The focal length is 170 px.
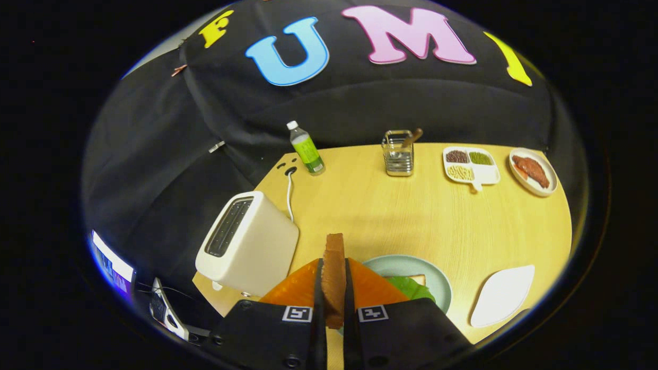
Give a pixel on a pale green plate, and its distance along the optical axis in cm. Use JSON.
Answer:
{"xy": [411, 263], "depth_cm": 23.0}

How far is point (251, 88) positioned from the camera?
582 millimetres

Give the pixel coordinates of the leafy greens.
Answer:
[411,288]

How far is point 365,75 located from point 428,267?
1.956 feet

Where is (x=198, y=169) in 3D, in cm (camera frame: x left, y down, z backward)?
(68.3, -10.4, -72.0)

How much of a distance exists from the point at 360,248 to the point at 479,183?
32.6 centimetres

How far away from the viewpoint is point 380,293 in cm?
7.9

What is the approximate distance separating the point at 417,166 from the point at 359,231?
0.904 ft

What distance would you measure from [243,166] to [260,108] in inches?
16.43

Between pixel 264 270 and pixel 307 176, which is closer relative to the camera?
pixel 264 270

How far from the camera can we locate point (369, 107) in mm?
529

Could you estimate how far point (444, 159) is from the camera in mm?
400

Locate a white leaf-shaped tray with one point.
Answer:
(501, 294)

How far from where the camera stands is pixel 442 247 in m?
0.24

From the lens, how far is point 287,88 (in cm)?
55.6

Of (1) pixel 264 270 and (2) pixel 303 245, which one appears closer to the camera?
(1) pixel 264 270

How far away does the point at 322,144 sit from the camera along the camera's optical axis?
721 mm

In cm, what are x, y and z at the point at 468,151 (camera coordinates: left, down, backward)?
(-40.9, -12.2, -38.4)

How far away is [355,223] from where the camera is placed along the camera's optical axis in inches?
14.50

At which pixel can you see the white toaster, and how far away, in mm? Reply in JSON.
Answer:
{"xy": [246, 245], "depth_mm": 231}

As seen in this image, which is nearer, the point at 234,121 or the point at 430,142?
the point at 430,142

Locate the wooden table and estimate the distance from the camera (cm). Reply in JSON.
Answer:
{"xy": [417, 212], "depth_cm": 32.9}

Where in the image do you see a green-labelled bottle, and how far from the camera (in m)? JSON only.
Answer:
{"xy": [306, 149], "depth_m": 0.508}
